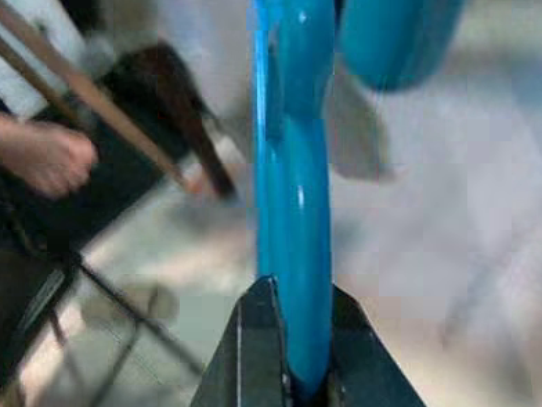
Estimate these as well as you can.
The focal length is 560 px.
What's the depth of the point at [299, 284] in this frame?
7.5 centimeters
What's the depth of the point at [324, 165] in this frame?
7.6 centimeters
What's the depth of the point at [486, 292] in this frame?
99.2 centimeters
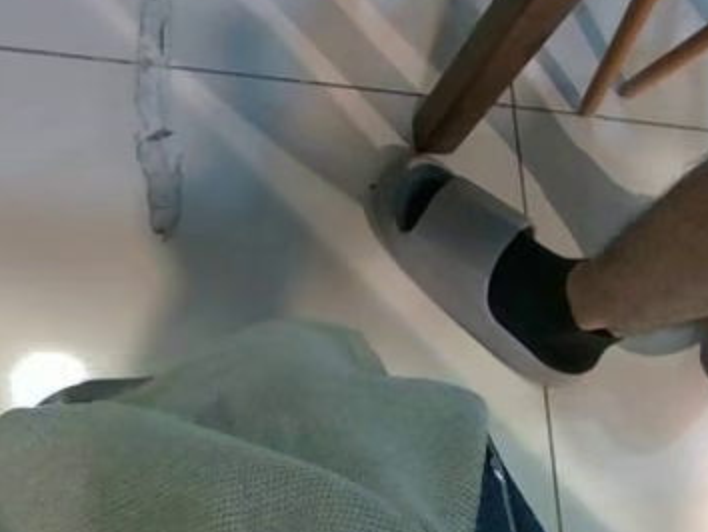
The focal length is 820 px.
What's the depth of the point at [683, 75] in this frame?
98.0 centimeters
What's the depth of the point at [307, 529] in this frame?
7.0 centimeters
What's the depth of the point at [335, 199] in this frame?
80.3 centimeters
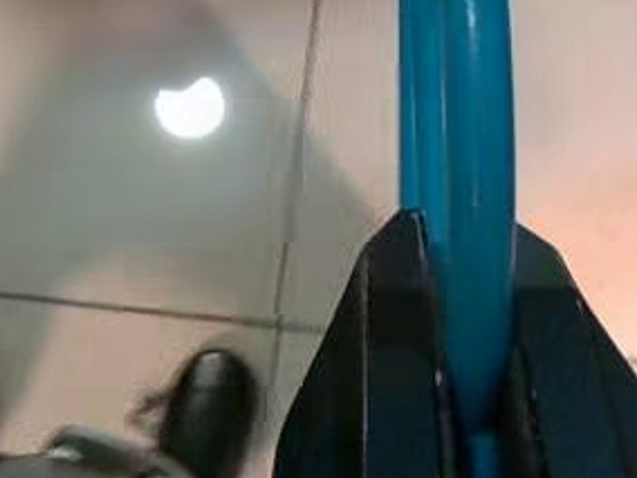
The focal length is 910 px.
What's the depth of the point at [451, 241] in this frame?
7.8 centimeters
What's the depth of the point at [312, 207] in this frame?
72.0 centimeters
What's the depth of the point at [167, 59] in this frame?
74.8 centimeters
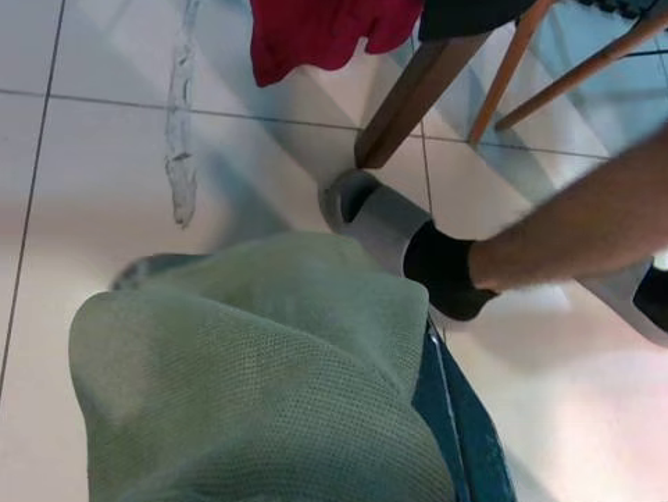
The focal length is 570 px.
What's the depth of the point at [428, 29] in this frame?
35.0 centimeters
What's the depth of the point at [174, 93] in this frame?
81.8 centimeters
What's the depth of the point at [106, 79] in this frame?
79.6 centimeters
